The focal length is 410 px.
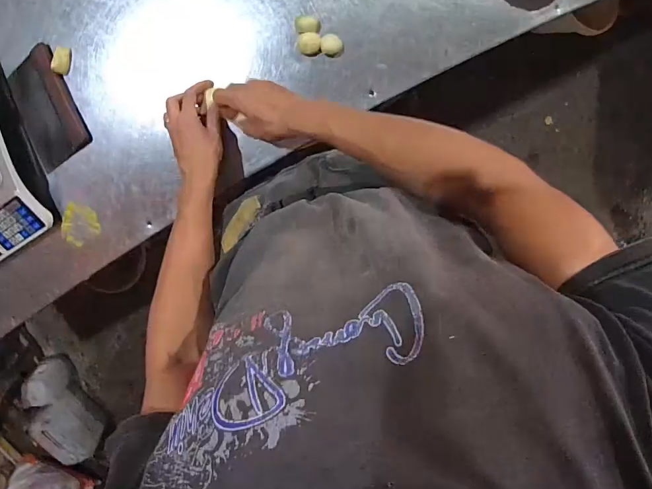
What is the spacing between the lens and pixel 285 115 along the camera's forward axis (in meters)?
0.47

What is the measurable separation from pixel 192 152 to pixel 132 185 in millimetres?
165

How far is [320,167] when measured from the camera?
0.46 metres

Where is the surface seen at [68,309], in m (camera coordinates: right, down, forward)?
(-1.137, 0.310, 1.529)

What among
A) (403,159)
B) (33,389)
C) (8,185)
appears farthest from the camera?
(33,389)

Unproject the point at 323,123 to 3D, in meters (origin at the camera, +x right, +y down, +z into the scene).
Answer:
(-0.003, -0.135, 0.438)

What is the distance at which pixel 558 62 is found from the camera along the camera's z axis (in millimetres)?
1399

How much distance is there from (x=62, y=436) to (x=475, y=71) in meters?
2.24

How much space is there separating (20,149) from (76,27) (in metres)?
0.23

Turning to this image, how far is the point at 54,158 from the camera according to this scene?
1.819ft

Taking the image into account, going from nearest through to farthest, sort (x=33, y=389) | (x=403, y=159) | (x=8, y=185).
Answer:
(x=403, y=159), (x=8, y=185), (x=33, y=389)

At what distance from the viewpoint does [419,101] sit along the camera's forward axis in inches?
56.31

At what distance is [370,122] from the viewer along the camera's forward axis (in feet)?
1.30

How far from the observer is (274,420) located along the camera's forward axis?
0.20 meters

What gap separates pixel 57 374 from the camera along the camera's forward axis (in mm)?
1326

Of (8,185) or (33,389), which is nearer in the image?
(8,185)

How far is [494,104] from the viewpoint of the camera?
143.8cm

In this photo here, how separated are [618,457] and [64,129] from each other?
0.74 m

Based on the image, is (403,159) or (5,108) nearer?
(403,159)

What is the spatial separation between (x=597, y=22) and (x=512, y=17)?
0.76m

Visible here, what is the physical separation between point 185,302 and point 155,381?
0.317ft

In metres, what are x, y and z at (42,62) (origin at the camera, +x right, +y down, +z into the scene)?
(-0.478, -0.294, 0.506)
